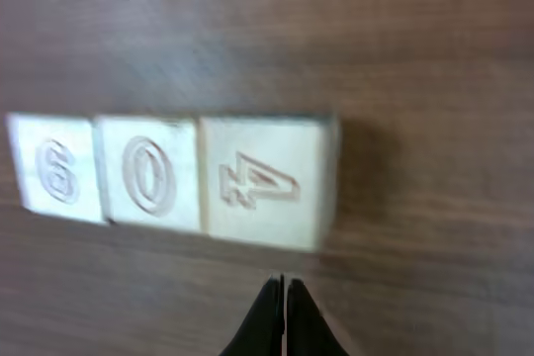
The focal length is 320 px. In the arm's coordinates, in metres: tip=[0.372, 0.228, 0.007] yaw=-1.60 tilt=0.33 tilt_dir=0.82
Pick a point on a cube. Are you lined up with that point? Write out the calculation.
Cube: pixel (51, 138)
Going straight down, the gripper lands at: (297, 266)
Error right in the picture ≈ -0.063 m
Error up in the picture ≈ 0.045 m
Picture right, in the arm's axes = (cos(yaw), sin(yaw)) = (cos(-1.60), sin(-1.60)) = (-0.029, -1.000)
Picture up, in the arm's axes = (-sin(yaw), cos(yaw)) = (1.000, -0.029)
Move = error right × picture right + error up × picture up = -0.063 × (-0.029, -1.000) + 0.045 × (1.000, -0.029) = (0.047, 0.062) m
Goal = tip + move = (0.372, 0.228) + (0.047, 0.062) = (0.419, 0.290) m
Length of the move = √(0.047² + 0.062²) = 0.078 m
Lined up (within 0.02 m)? 0.078 ≥ 0.02, so no
